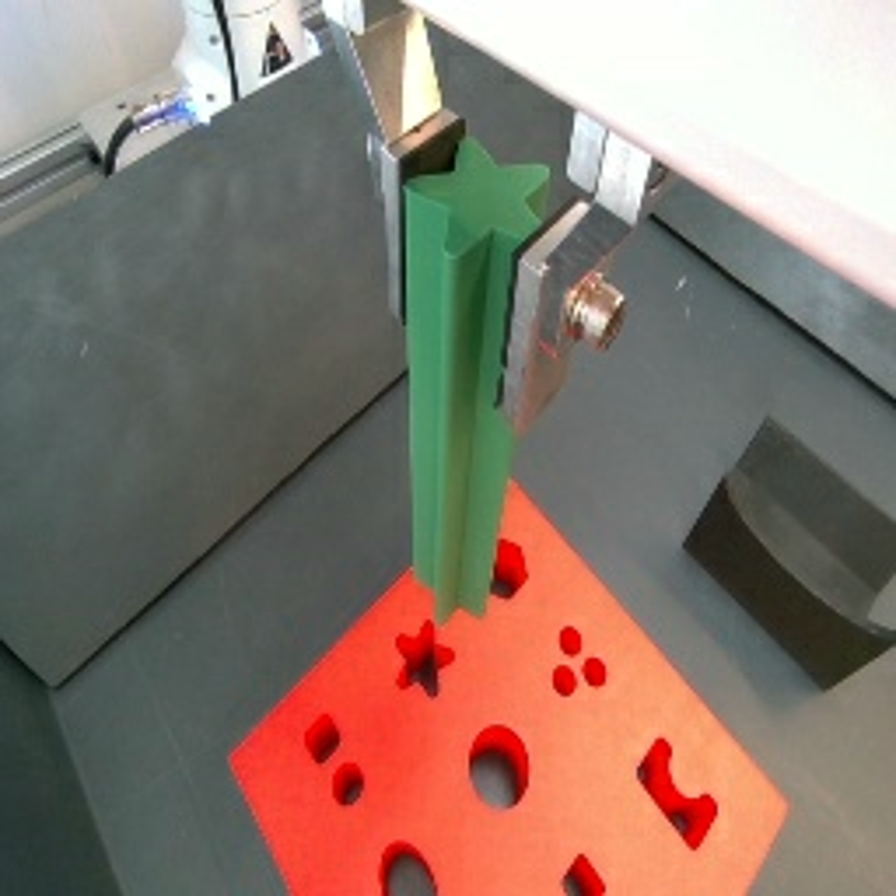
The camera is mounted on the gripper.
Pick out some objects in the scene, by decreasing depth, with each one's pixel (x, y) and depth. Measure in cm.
1. black curved block: [785, 533], 43.2 cm
2. red board with holes: [540, 743], 32.1 cm

